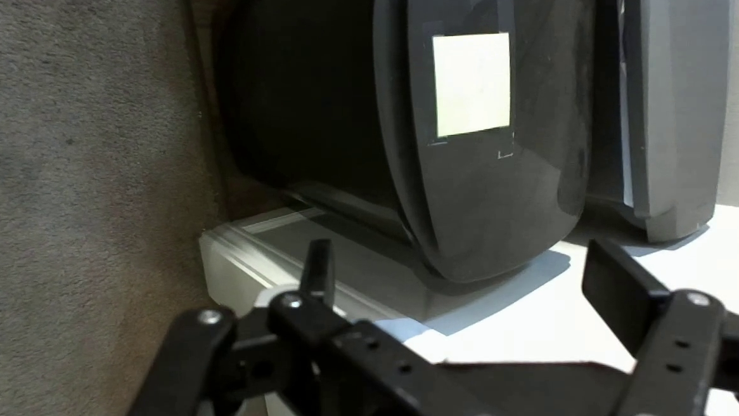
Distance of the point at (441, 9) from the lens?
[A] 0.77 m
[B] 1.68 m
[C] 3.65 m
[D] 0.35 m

[D] 0.35 m

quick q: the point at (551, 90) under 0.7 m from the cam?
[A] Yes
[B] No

[A] Yes

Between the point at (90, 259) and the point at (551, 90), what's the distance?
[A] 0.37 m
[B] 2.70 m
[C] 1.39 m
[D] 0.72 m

[D] 0.72 m

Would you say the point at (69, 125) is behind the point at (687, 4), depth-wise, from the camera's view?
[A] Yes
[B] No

[A] Yes

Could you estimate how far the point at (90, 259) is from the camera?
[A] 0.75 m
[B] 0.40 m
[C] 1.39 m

[A] 0.75 m

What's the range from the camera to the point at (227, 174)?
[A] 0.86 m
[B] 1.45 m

[A] 0.86 m

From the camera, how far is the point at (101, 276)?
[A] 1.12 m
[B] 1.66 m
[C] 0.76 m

[C] 0.76 m

